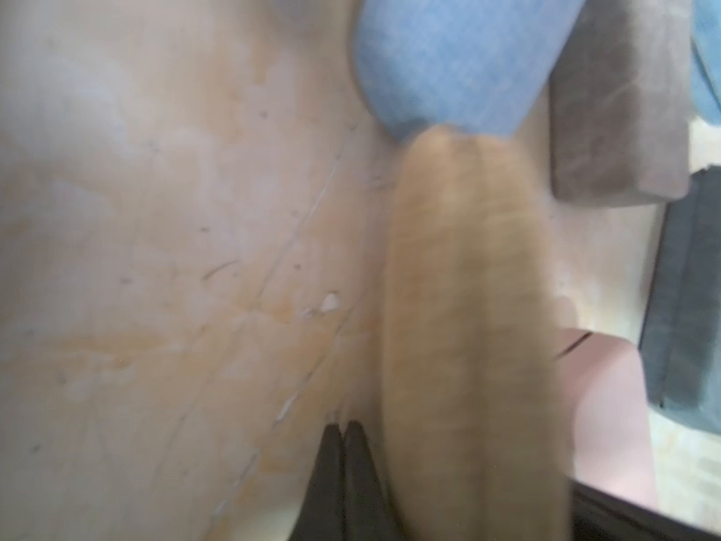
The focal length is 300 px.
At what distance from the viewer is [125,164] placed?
0.069 metres

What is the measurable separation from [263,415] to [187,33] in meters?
0.100

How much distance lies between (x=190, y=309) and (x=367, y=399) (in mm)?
65

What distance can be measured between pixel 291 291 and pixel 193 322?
0.028 m

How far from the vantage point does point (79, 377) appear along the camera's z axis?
0.217 feet

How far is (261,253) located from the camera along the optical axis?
0.087m

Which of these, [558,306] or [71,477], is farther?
[558,306]

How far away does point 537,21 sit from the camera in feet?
0.309

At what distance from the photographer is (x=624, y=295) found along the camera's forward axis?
0.695 ft

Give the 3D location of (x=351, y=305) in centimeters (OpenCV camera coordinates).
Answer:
(-0.3, 1.1, 10.4)

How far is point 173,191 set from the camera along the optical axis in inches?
2.95

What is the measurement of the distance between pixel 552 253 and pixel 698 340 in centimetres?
12.1

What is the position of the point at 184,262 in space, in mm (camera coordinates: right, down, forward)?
(-46, -2, 77)

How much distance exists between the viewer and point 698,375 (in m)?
0.196

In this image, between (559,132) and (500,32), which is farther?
(559,132)

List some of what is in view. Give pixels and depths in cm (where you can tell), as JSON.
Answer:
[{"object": "tan case", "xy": [465, 327]}, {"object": "tabletop", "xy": [114, 234], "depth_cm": 6.9}]

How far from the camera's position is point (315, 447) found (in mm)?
98

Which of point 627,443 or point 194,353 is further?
point 627,443
